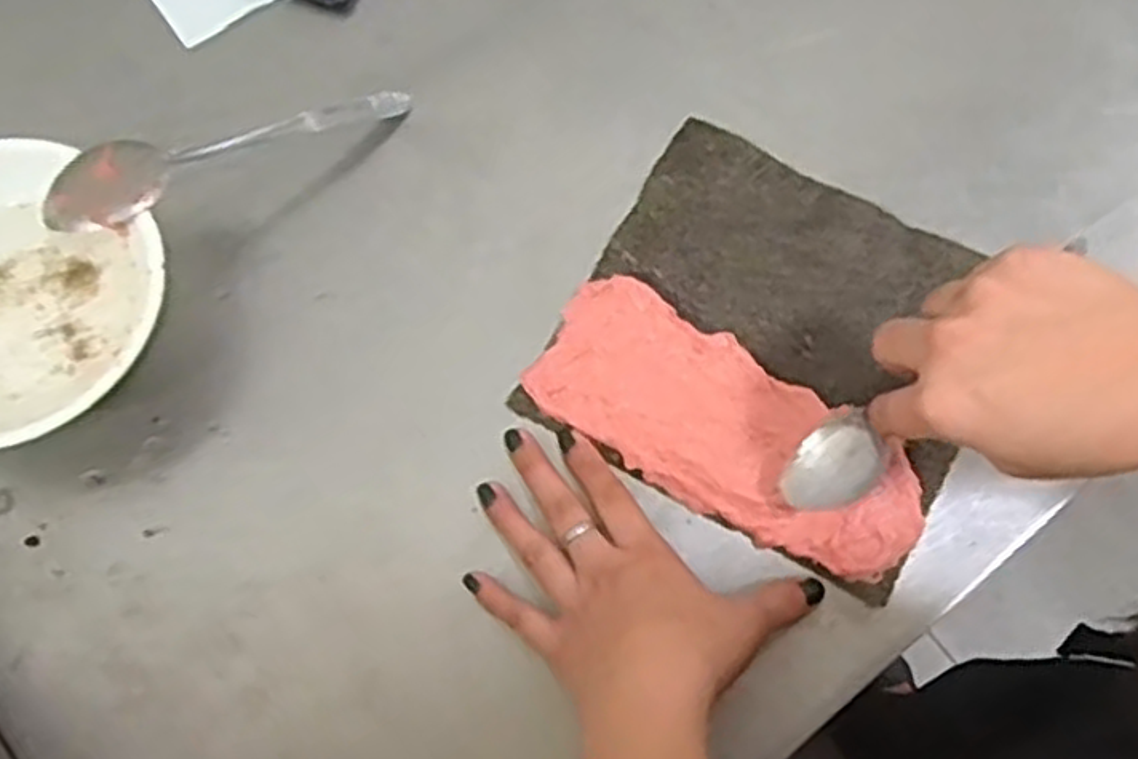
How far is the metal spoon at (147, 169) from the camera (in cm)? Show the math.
Edge pixels: (50, 230), (400, 92)
Real size across the line of sight ~ 18.1 cm
Apparent size = sqrt((400 - 50)**2 + (230 - 92)**2) = 376 px
Focal length ~ 1010 px
Distance from the camera = focal length * real size / apparent size = 1010 * 18.1 / 376 = 48.6 cm
